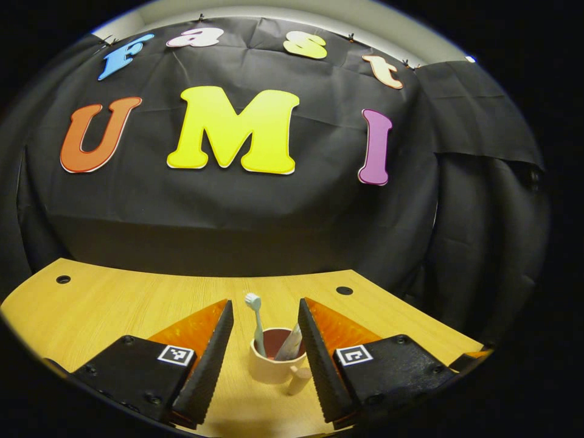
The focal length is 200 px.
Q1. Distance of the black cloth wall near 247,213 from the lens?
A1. Around 484 millimetres.

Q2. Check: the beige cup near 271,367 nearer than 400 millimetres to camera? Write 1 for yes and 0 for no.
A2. 1

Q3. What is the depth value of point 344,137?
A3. 547 millimetres.

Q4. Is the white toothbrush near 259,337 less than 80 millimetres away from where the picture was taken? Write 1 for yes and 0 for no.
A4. 0

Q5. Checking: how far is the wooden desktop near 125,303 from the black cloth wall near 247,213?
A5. They're about 403 millimetres apart.

